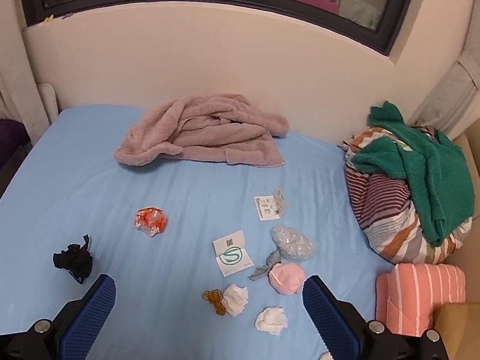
Judging by the image, how wide do you think the orange crumpled wrapper is, in cm? No need to be exact. Digits only.

9

For the receipt and the orange crumpled wrapper, whose distance to the camera is larger?

receipt

From where this photo was taken, how far away is the green-logo paper, in cm? No need to be exact. Digits only.

65

